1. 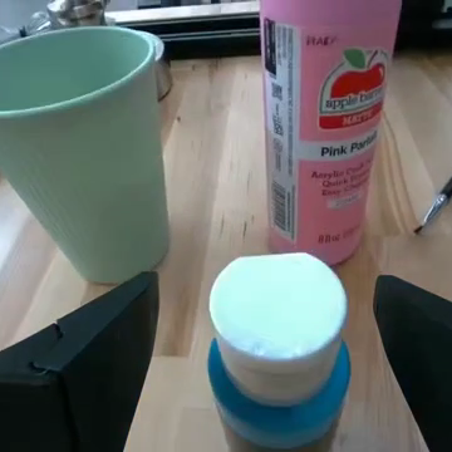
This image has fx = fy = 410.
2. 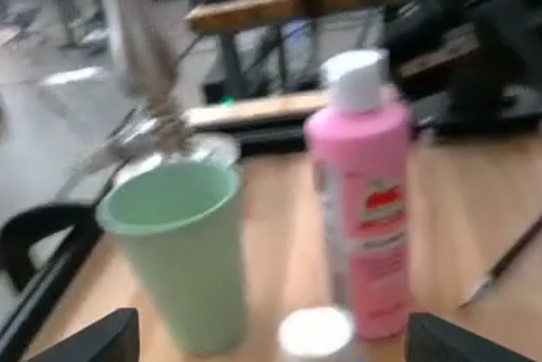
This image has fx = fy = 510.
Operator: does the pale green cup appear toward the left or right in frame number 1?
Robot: left
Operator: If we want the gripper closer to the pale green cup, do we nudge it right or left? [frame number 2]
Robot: left
